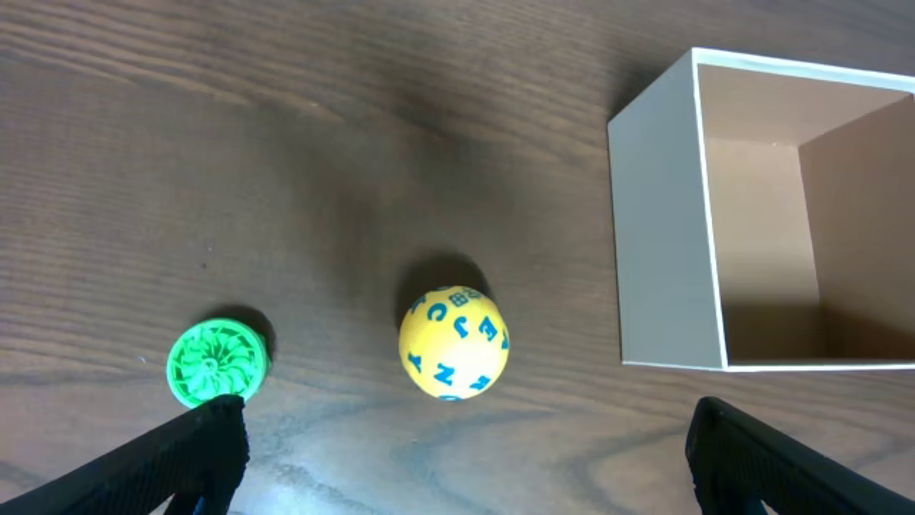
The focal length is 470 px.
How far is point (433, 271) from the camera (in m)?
0.319
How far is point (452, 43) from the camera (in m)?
0.352
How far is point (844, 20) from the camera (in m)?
0.440
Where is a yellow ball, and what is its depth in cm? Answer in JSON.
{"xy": [452, 328], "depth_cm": 25.2}
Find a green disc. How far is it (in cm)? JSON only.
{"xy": [218, 365], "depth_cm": 25.6}
